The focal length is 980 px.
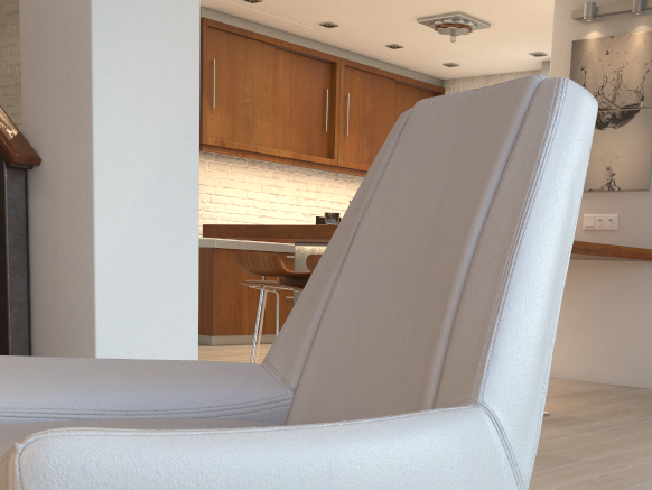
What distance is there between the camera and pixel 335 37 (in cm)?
959

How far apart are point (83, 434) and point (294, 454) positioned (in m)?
0.21

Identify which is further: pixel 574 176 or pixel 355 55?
pixel 355 55

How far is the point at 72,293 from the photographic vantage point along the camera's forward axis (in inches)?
141

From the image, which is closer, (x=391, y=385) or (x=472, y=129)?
(x=391, y=385)

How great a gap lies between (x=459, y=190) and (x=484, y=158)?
0.06m

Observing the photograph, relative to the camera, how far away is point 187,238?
3.77m

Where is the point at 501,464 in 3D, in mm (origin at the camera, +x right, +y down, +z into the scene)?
(236, 293, 1285)

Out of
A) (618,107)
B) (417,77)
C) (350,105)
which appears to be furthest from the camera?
(417,77)

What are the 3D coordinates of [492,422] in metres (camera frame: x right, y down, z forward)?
(0.22, 0.23, 1.29)

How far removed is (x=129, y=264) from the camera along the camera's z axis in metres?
3.59

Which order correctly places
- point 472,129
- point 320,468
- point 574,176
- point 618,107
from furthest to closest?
point 618,107
point 472,129
point 574,176
point 320,468

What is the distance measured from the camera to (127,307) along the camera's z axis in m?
3.58

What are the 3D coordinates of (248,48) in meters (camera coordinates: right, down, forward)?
(-0.66, -1.67, 9.18)

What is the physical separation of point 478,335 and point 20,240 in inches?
107

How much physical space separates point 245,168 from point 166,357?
6123 mm

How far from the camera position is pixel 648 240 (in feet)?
21.3

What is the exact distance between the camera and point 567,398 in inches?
223

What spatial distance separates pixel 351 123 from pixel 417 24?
1.52 metres

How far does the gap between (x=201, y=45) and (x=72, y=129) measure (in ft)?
17.6

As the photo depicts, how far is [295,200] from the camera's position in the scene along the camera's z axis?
33.4 feet

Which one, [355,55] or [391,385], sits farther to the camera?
[355,55]

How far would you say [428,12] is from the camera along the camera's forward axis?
851 centimetres
